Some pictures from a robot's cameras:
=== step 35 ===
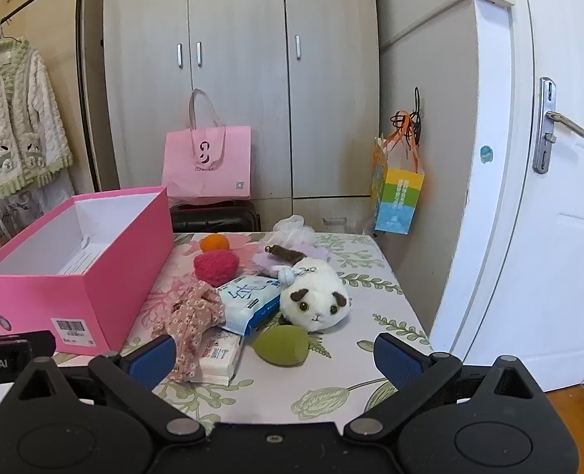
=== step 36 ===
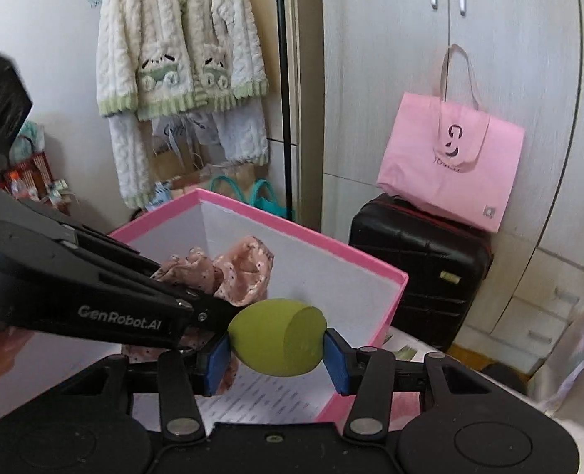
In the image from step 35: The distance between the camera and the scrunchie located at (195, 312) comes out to 26 cm.
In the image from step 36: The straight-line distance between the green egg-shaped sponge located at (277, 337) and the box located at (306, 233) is 12 cm.
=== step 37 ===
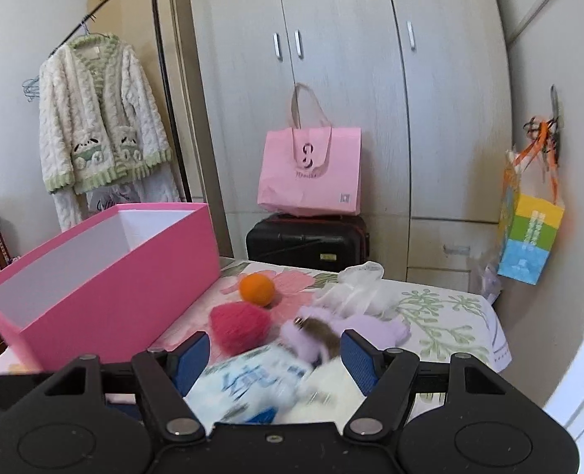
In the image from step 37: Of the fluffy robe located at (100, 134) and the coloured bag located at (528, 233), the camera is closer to the coloured bag.
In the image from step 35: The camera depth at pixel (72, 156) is 105 cm.
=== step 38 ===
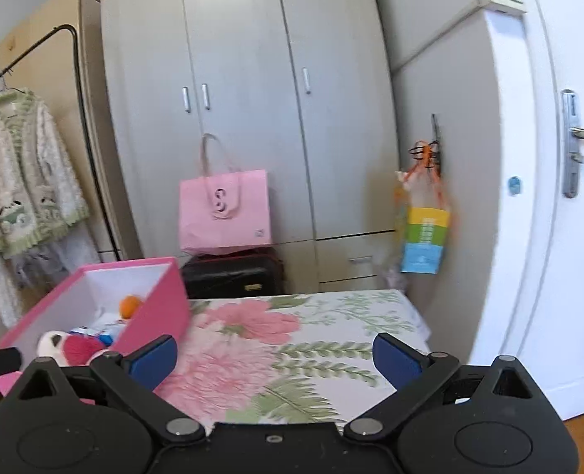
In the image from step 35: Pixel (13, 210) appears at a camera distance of 116 cm.
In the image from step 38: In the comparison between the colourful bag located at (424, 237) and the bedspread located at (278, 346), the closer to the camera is the bedspread.
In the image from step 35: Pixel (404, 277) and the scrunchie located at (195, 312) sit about 80 cm from each other.
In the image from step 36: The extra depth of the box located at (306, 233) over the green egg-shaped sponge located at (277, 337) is 11 cm.
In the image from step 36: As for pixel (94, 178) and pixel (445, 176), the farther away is pixel (94, 178).
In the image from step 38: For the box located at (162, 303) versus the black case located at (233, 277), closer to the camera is the box.
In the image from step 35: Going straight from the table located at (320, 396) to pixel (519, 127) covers 64 cm.
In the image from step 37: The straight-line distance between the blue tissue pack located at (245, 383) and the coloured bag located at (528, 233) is 58 cm.
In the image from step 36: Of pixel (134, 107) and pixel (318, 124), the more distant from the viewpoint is pixel (318, 124).
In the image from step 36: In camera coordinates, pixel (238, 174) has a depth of 112 cm.
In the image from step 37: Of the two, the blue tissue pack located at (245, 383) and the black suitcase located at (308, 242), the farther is the black suitcase.
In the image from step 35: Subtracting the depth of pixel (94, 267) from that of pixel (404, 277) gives 68 cm.
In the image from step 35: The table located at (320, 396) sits 26 cm from the camera.
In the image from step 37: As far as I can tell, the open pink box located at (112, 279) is 25 cm from the camera.
